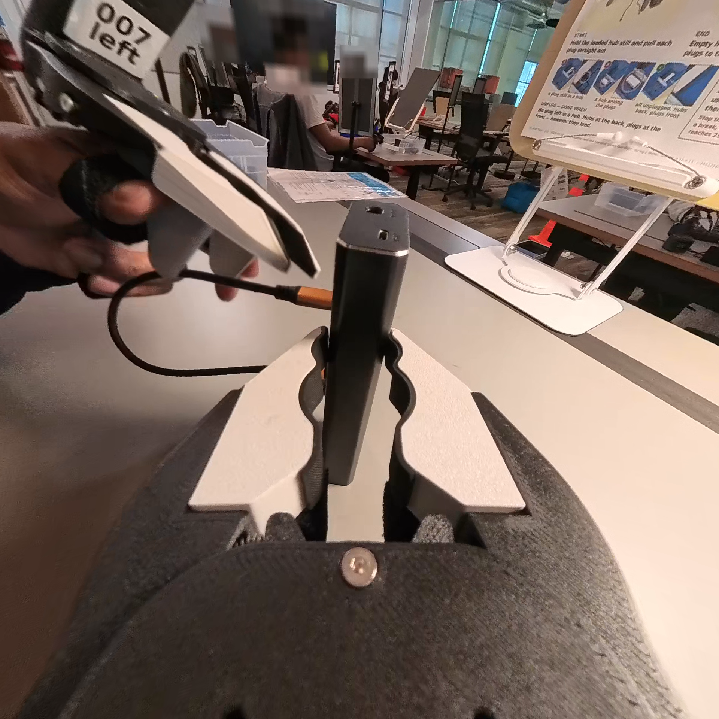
Input: What's the camera's distance to the white document stand located at 545,288?
Output: 43.8 cm
Input: which is nearer, the point at 690,93 or the orange-collared plug located at 311,297
Output: the orange-collared plug located at 311,297
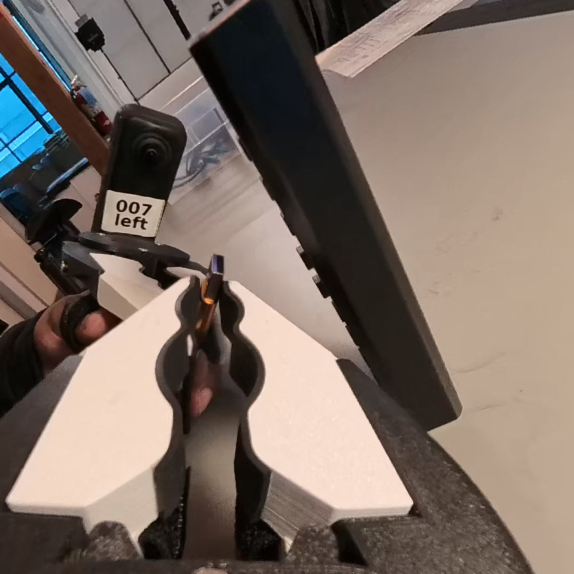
Input: What's the camera's distance to the long black hub located at 331,211?
Output: 11.9 cm
Input: which is nearer, the point at 95,159 or the pale worktop located at 538,252
Output: the pale worktop located at 538,252
